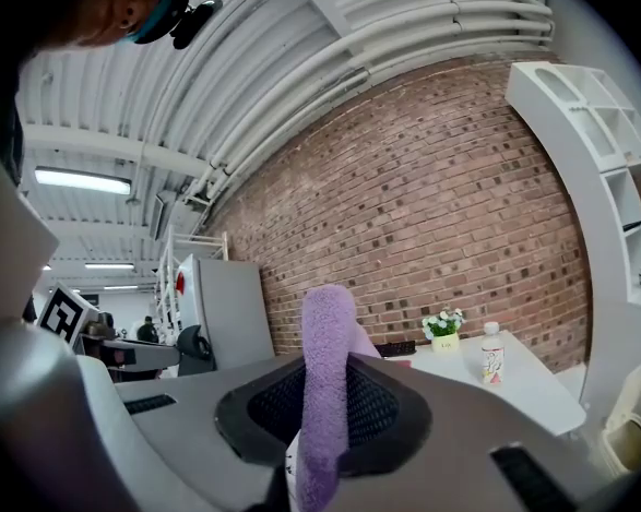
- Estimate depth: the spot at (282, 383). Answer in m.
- 0.07 meters.
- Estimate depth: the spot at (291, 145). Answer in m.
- 1.37 meters.
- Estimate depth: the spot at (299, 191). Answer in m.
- 1.25 meters.
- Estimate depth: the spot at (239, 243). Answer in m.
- 1.68 meters.
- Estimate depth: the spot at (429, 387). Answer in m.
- 0.05 meters.
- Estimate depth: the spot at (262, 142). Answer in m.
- 1.31 meters.
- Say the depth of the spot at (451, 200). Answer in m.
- 0.68 meters.
